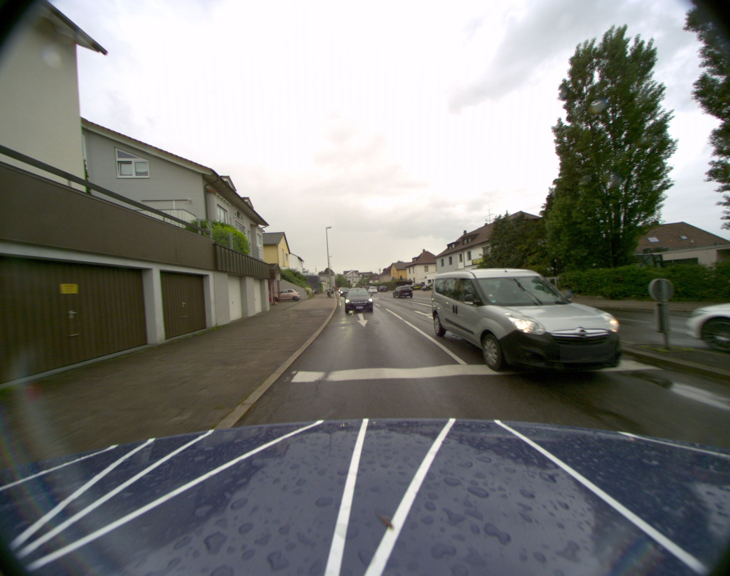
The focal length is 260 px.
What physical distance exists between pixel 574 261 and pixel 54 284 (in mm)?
22701

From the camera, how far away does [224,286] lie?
1133 cm

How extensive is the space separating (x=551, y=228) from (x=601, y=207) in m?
3.42

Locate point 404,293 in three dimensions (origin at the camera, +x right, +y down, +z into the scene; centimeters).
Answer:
(440, 31, 2981)

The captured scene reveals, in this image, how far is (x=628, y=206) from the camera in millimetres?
14132

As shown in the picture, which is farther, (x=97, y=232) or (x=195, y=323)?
(x=195, y=323)

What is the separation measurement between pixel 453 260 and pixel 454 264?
0.74 m

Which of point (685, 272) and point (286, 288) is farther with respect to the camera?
point (286, 288)

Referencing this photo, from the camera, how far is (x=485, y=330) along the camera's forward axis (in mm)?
4481

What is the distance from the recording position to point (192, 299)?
9542 mm

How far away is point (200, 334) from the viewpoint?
977 centimetres

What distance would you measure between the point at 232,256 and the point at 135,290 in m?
5.43

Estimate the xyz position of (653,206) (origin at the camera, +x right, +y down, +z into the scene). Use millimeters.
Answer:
(14892, -4399, 13294)

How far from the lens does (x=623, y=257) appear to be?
1536cm

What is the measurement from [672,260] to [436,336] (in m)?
29.4

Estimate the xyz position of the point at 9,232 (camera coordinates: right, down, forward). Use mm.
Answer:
(-5823, -959, 4183)

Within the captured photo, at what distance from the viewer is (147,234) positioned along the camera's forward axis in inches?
281

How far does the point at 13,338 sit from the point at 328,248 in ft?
110

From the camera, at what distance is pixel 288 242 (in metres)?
49.2

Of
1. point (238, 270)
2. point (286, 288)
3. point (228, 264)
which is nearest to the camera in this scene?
point (228, 264)

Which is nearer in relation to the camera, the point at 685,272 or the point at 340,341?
the point at 340,341

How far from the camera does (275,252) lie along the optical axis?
41.4 m

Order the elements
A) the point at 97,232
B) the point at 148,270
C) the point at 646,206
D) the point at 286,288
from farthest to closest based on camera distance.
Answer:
the point at 286,288 → the point at 646,206 → the point at 148,270 → the point at 97,232
